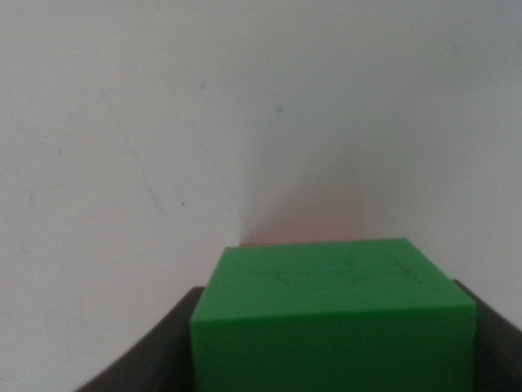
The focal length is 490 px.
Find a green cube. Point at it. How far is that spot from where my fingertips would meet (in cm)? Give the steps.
Where the fingertips would meet: at (327, 324), depth ≈ 11.9 cm
Green cube: at (336, 316), depth ≈ 13.2 cm
Forward = object depth - fingertip depth = 13.2 - 11.9 = 1.3 cm
Right of the fingertips ≈ 0.3 cm
Down from the fingertips ≈ 0.1 cm
Straight-line distance = √(forward² + right² + down²) = √(1.3² + 0.3² + 0.1²) = 1.3 cm
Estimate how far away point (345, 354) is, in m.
0.129
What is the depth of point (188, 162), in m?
0.189
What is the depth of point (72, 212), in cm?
18.5
